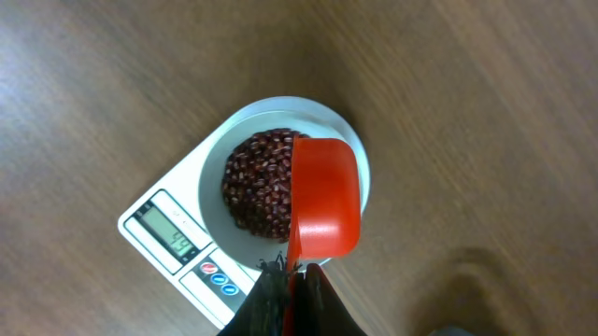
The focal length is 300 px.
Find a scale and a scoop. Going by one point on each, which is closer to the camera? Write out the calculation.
Scale: pixel (161, 223), depth: about 27.6 cm
Scoop: pixel (324, 177), depth: about 12.1 cm
Compare the depths: 12.1 < 27.6
Closer to the camera: scoop
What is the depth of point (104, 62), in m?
0.277
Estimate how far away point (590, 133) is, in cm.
33.0
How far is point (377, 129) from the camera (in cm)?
30.6
